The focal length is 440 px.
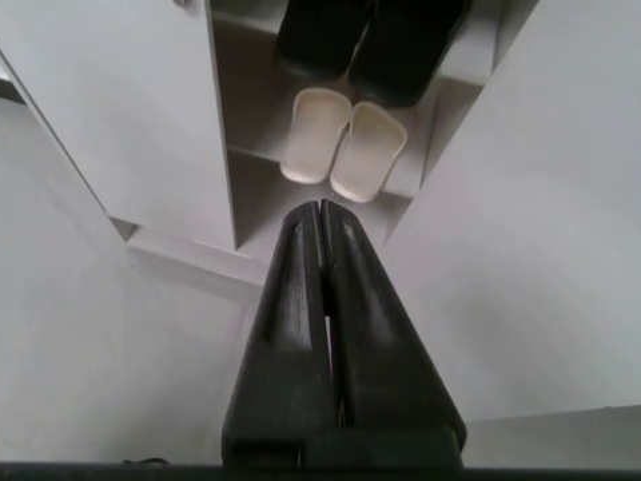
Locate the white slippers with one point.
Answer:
(342,134)

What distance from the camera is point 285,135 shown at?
0.650 metres

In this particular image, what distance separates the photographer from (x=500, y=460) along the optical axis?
2.720 ft

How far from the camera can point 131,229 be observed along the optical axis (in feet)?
3.029

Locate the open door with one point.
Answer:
(572,227)

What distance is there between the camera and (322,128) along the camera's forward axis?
25.49 inches
